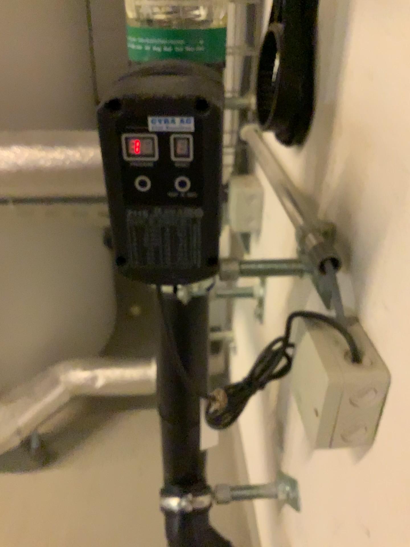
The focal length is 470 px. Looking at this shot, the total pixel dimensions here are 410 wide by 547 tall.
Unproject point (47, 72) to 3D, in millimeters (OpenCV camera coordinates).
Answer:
(-362, -449, 1074)

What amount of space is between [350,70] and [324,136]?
80mm

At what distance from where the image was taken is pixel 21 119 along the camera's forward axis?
1035mm

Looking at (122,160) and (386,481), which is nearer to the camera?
(122,160)

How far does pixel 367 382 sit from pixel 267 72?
445 mm

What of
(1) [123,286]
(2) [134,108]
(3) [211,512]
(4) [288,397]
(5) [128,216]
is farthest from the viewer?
(1) [123,286]

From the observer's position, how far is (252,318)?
0.95 m

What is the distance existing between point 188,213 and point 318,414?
19cm

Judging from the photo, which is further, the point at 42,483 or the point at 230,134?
the point at 42,483

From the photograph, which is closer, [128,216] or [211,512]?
[128,216]

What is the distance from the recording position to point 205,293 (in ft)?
1.72

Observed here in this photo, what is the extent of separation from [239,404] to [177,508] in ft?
0.87

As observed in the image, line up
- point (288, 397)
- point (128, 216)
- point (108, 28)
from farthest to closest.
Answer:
point (108, 28)
point (288, 397)
point (128, 216)

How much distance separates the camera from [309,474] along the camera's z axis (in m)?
0.55

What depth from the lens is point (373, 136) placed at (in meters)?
0.36

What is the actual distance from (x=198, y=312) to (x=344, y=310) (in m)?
0.15

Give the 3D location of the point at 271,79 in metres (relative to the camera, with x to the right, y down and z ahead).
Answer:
(0.08, -0.22, 0.55)

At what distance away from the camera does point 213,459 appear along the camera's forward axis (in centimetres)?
120

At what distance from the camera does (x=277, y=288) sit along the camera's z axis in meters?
0.71

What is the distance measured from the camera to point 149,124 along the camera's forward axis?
10.6 inches

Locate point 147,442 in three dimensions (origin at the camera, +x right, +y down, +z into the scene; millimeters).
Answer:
(-152, 469, 1252)

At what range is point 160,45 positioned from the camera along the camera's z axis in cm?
36

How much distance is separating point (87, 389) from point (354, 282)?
37.7 inches
